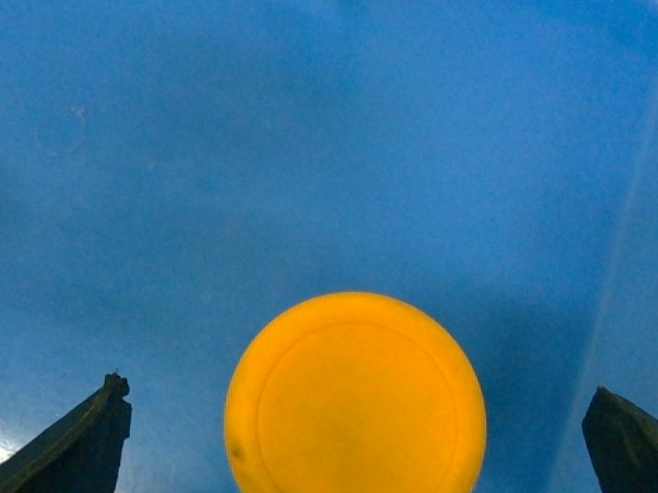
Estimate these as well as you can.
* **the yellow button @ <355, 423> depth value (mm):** 78
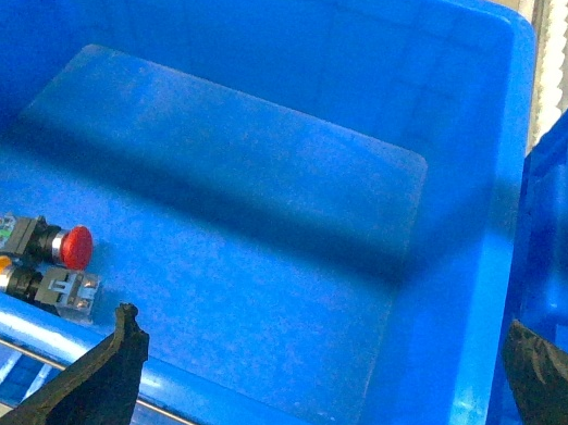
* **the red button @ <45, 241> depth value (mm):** 334
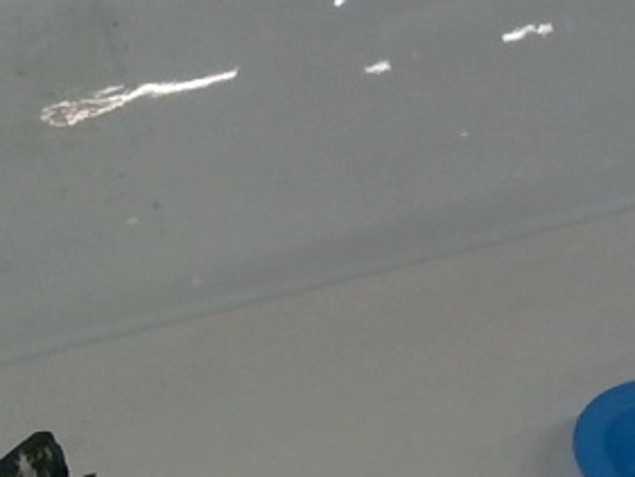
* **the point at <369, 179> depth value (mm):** 557
